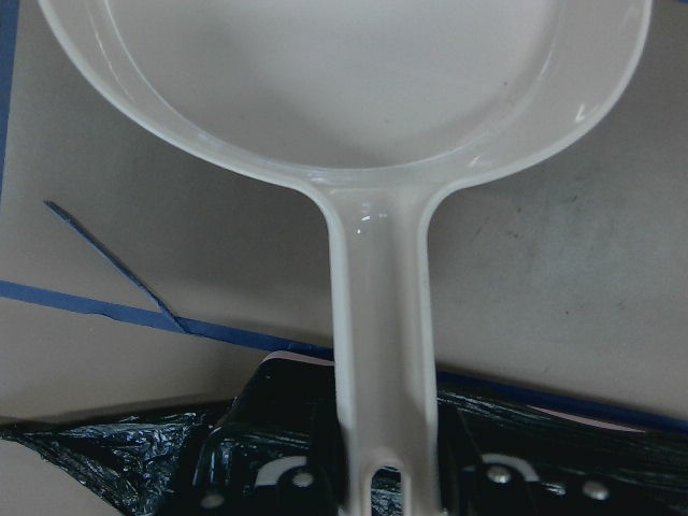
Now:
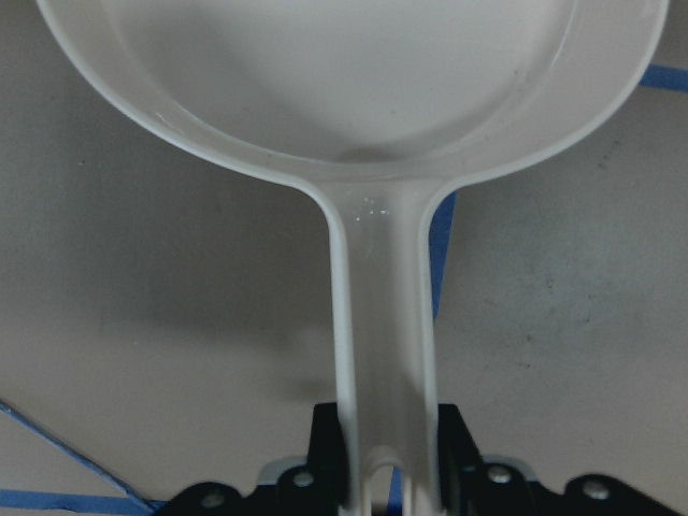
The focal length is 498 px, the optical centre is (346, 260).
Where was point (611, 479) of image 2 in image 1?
on the gripper
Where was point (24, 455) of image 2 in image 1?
[77, 262]
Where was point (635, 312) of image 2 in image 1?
[617, 196]
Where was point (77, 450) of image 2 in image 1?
[122, 263]
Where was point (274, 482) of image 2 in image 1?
on the gripper
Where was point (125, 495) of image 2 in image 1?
[157, 307]
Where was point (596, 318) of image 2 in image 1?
[580, 197]
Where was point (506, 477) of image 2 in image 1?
on the gripper
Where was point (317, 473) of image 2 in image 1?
on the gripper
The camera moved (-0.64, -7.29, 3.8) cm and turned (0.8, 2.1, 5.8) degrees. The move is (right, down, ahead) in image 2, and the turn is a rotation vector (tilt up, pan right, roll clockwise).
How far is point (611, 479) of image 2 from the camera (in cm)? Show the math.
In image 1: it moves with the camera, so can't triangulate
Depth ≈ 10.6 cm
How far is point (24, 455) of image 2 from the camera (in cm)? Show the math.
In image 1: (77, 262)
Lens distortion: small
Without the rotation = (77, 262) rotated by (-0.8, -2.1, -5.8) degrees = (55, 298)
Shift in y = 298 - 455 = -157 px
Pixels from centre = 298 - 260 = 38 px
Depth = (focal length · move down - pixels from centre · move ahead) / shift = (498 · (-7.29) - 38 · 3.8) / (-157) = (-3630.42 - 144.4) / (-157) = -3774.82 / (-157) = 24.0 cm
